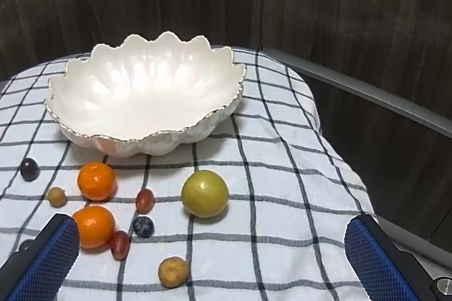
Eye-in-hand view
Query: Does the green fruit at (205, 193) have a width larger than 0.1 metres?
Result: no
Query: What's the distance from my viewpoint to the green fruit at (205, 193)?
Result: ~301 millimetres
